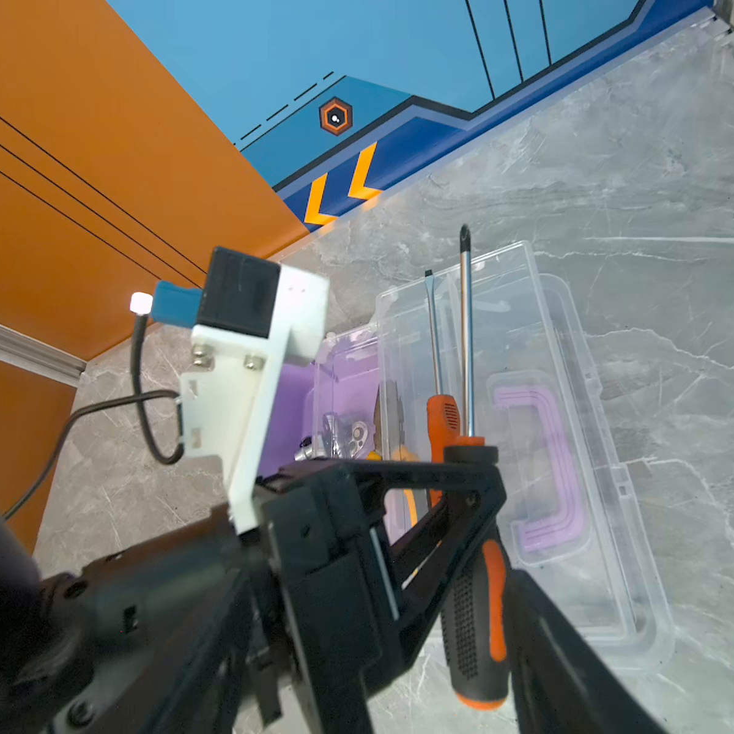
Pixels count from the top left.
To widen the gap between the steel wrench near (x=347, y=438) and the black-and-orange screwdriver near (x=474, y=610) by moving only the steel wrench near (x=347, y=438), should it be shoved left or right in the image?

Left.

If this camera image were flipped horizontally twice, which side of the orange screwdriver near (x=442, y=413) would the purple carry handle near (x=570, y=470) be on: left or right?

Right.

Suppose a hand presses on the camera-view left side of the black-and-orange screwdriver near (x=474, y=610) and shoves it sideways; will the black-and-orange screwdriver near (x=474, y=610) go away from the gripper or toward the gripper?

Away from the gripper.

If the steel wrench near (x=347, y=438) were in the middle of the frame, which direction, left or right, would the camera turn to put the purple carry handle near (x=570, y=470) there instead?

Right.

Moving at the same steady speed straight from the camera, which could the gripper reach last, the black-and-orange screwdriver near (x=474, y=610) or the orange screwdriver near (x=442, y=413)?

The orange screwdriver.

Would the lens need a longer focus distance for the orange screwdriver near (x=442, y=413) than for the black-and-orange screwdriver near (x=474, y=610)?

Yes.

